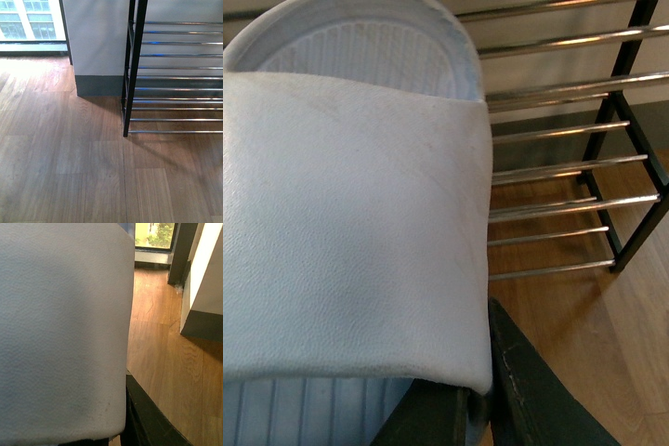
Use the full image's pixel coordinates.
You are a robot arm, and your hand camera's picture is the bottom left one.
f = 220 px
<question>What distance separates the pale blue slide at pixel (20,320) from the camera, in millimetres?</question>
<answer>The depth is 55 mm.</answer>
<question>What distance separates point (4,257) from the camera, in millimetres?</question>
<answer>The depth is 55 mm.</answer>
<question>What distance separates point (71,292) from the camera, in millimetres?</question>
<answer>The depth is 61 mm.</answer>
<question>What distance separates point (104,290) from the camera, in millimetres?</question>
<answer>The depth is 69 mm.</answer>
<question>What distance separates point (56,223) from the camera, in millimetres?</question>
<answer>The depth is 60 mm.</answer>
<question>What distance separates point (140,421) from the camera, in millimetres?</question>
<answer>The depth is 68 mm.</answer>
